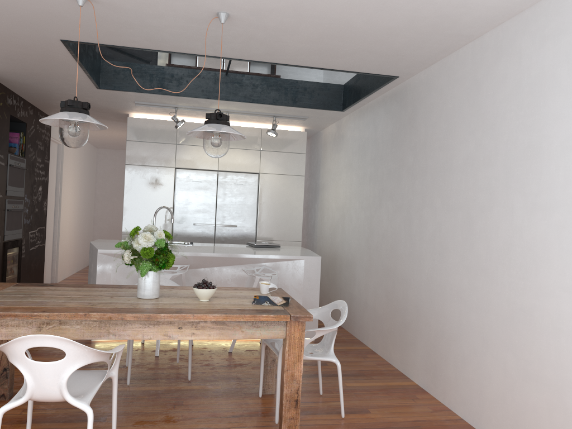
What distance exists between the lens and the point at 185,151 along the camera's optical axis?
658 centimetres

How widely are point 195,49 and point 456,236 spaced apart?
7.79 feet

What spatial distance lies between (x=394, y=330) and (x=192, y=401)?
1.90 meters

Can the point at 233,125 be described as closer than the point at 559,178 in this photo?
No

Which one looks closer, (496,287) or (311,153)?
(496,287)

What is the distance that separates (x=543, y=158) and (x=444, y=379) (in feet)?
5.63

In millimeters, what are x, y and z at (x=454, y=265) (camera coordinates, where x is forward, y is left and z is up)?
(3422, -1167, -353)

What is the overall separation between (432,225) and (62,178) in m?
6.32

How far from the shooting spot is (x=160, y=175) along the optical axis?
652cm

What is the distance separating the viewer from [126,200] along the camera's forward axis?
6.44 meters

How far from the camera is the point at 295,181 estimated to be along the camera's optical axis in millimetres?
6866

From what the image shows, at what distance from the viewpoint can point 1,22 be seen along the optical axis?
3.43 meters

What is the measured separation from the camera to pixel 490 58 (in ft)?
10.3

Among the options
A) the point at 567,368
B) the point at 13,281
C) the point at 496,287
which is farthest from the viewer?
the point at 13,281

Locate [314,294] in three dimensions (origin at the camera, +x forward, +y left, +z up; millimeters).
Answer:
(4958, -288, -802)

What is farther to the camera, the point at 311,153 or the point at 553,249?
the point at 311,153

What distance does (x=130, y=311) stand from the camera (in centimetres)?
257

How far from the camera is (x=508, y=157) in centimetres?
291

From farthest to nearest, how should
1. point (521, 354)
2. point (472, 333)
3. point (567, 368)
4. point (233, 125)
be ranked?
point (233, 125), point (472, 333), point (521, 354), point (567, 368)

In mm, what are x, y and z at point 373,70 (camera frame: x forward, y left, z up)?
(4112, -730, 1194)

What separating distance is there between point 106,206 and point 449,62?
348 inches

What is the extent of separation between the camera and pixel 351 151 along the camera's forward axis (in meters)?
5.74

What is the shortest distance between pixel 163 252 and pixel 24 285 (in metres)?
1.00
